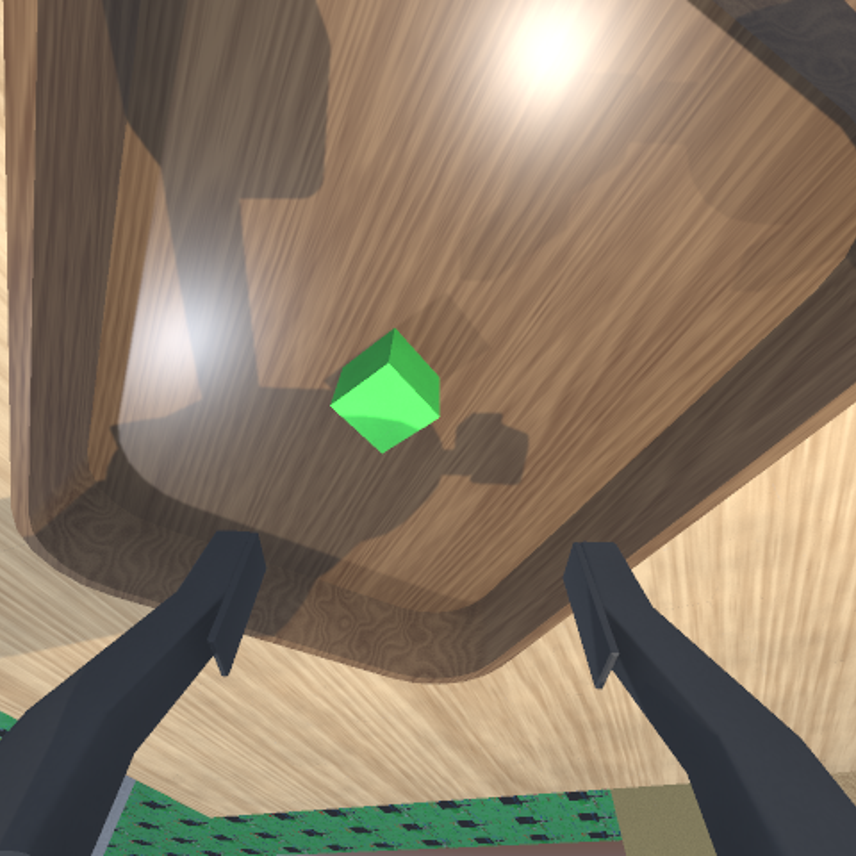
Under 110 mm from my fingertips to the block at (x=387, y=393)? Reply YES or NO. YES.
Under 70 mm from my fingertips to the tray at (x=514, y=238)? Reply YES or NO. NO.
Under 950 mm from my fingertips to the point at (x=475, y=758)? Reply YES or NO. YES.
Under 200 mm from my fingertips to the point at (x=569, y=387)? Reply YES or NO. YES.
